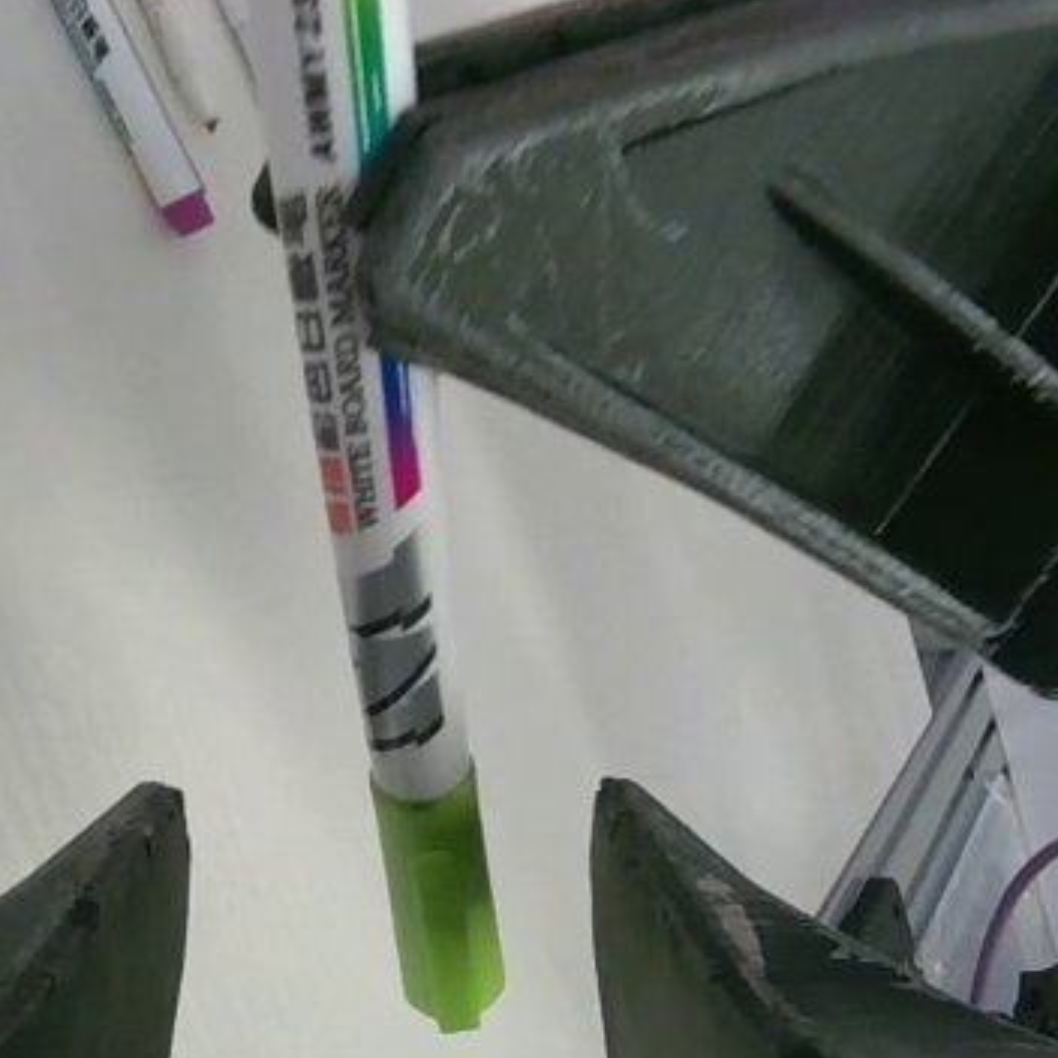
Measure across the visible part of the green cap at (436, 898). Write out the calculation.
Actual span ≈ 1.1 cm
Endpoints: (392, 905), (490, 890)
Apparent span = √((490 − 392)² + (905 − 890)²) = 99 px
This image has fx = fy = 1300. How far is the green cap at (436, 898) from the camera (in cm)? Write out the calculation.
Depth = focal length × actual span / apparent span = 1300 × 1.1 / 99 = 14.4 cm
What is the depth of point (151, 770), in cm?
25.9
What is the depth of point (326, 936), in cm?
29.1
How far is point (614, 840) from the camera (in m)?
0.127
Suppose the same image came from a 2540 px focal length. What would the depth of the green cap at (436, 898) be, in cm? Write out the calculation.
Depth = focal length × actual span / apparent span = 2540 × 1.1 / 99 = 28.2 cm
